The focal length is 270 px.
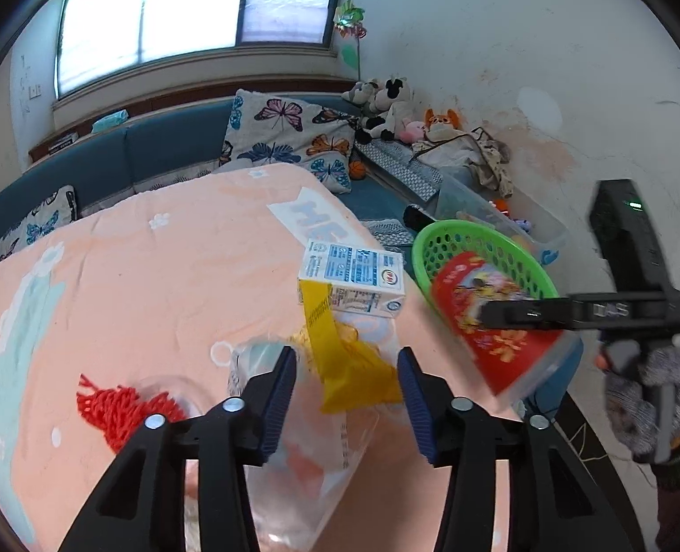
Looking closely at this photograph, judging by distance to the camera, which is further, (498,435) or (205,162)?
(205,162)

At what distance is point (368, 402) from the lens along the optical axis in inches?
5.52

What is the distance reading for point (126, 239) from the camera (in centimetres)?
32.4

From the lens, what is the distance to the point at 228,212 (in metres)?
0.393

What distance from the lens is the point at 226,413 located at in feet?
0.230

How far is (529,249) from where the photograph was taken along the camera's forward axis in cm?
61.4

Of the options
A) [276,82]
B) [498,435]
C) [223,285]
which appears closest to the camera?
[498,435]

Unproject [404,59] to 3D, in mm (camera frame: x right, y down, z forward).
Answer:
(321, -1117, 1042)

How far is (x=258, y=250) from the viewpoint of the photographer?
33.9cm

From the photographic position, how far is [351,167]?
119.6 cm

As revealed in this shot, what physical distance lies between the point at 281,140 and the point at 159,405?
1097 millimetres

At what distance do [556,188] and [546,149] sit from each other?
0.466ft

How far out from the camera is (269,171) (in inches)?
19.97

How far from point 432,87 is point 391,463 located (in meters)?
1.366

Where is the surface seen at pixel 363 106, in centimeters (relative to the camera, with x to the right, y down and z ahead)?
(11.7, -87.5, 120.4)

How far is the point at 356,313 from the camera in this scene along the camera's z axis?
0.288 meters

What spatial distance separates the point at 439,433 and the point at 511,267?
46.4 centimetres

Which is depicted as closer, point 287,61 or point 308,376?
point 308,376

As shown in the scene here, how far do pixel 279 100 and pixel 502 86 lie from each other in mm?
908

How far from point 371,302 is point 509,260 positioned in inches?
12.70

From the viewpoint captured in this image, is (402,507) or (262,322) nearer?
(402,507)

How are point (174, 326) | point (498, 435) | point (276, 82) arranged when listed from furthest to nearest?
point (276, 82), point (174, 326), point (498, 435)

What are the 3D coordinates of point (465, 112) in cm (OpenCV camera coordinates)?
(52.4, -69.5, 90.9)
